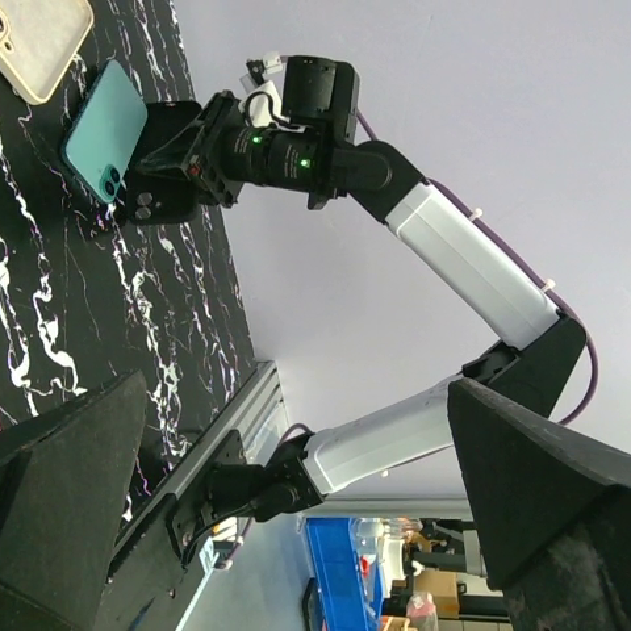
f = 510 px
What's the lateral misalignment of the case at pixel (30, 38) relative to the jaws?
left: 231 millimeters

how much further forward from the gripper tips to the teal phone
359 millimeters

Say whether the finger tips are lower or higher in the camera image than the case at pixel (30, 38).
lower

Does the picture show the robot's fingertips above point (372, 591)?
yes

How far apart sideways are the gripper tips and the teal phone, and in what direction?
left: 200 millimeters

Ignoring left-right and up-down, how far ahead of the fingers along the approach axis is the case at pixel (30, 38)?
371 millimeters

